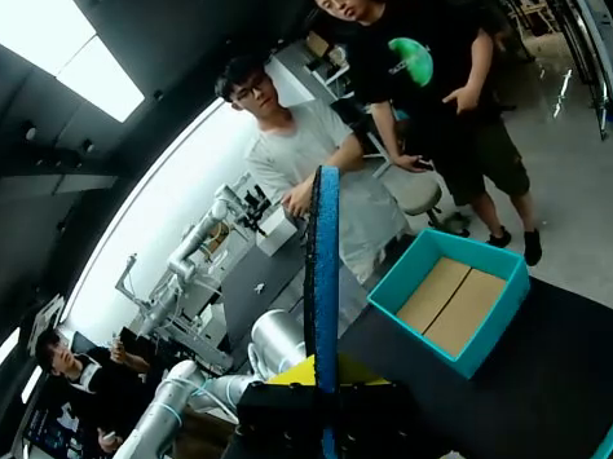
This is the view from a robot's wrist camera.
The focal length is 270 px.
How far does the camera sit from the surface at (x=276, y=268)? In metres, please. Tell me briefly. 1.83 m or so.
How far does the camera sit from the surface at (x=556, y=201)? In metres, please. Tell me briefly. 1.33 m or so.
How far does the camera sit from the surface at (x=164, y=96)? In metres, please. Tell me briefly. 3.85 m or so.
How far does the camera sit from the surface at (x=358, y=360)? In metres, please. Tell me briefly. 0.81 m or so.
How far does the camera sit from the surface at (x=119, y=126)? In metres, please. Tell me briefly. 3.31 m or so.
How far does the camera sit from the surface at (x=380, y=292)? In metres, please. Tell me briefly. 0.79 m or so.
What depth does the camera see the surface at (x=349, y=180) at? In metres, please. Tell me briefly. I'd estimate 1.08 m.
